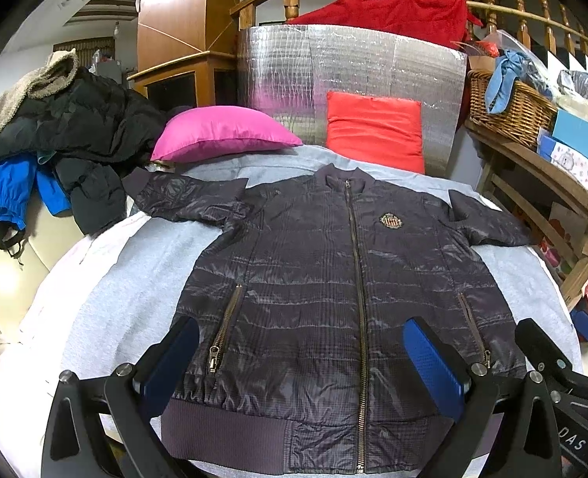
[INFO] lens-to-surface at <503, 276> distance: 32.5 cm
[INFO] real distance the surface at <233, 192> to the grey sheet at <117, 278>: 31.0 cm
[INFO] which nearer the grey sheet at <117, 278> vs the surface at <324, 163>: the grey sheet at <117, 278>
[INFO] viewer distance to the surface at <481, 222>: 38.8 cm
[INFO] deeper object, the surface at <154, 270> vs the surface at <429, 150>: the surface at <429, 150>
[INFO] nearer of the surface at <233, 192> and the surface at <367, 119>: the surface at <233, 192>
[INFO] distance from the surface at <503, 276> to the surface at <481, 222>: 12.5 cm
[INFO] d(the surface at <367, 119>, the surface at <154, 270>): 94.0 cm
